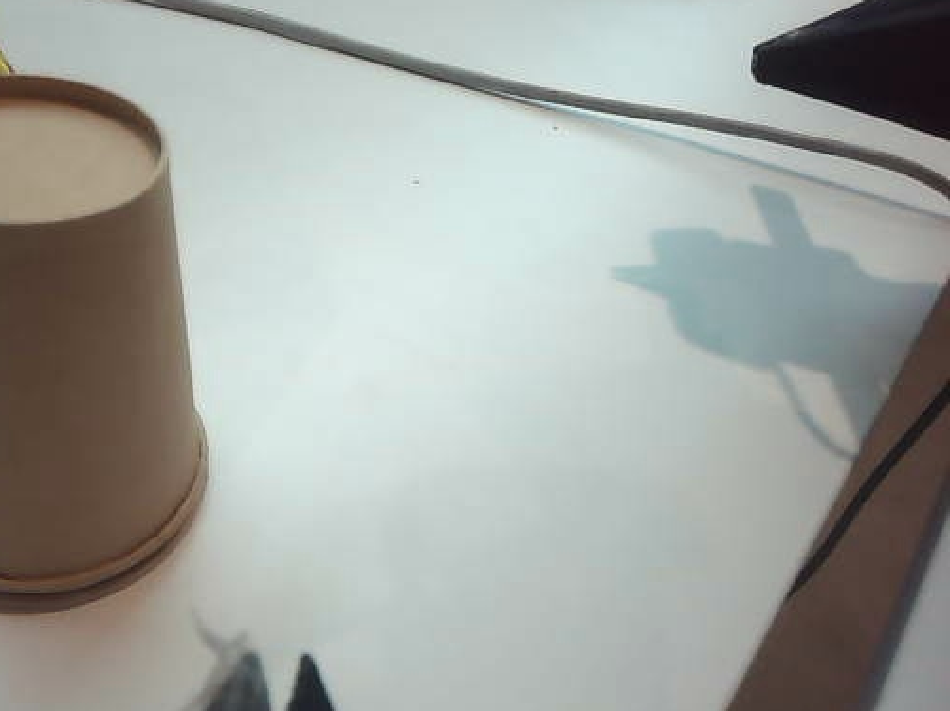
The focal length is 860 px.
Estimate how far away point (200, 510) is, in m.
0.226
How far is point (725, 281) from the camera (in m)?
0.341
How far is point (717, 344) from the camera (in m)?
0.310
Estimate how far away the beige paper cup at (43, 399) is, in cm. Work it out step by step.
Real size ≈ 11.8 cm
Endpoints: (10, 76), (65, 606)
Size in pixels = √((65 - 10)² + (606 - 76)²) = 533 px
Distance = focal length × real size / size in pixels = 860 × 11.8 / 533 = 19.0 cm
